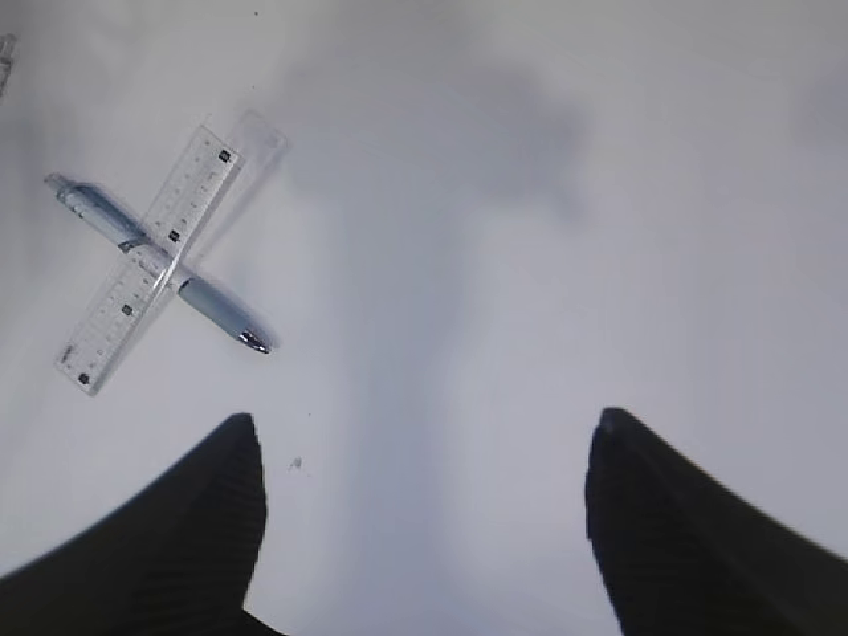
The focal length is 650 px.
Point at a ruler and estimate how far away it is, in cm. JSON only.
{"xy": [199, 182], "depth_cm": 32.1}
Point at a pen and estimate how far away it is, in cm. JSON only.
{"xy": [84, 199], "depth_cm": 34.2}
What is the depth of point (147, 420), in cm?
35.4
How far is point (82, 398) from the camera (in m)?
0.358
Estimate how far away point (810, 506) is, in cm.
31.1
